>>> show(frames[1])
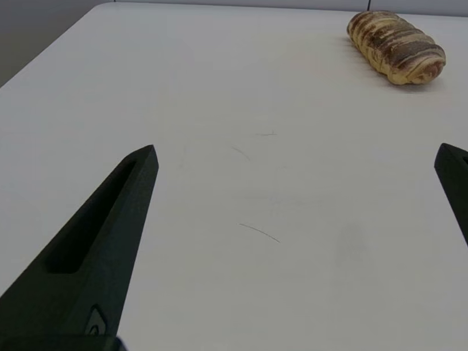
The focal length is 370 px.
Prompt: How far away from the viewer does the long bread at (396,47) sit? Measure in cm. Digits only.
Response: 40.0

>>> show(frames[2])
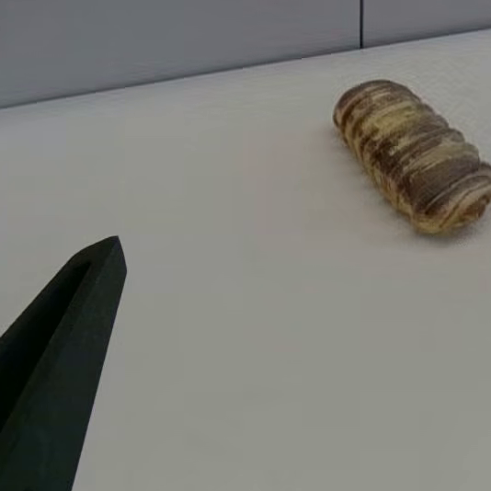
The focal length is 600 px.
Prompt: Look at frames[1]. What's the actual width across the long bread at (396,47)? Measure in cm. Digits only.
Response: 6.6

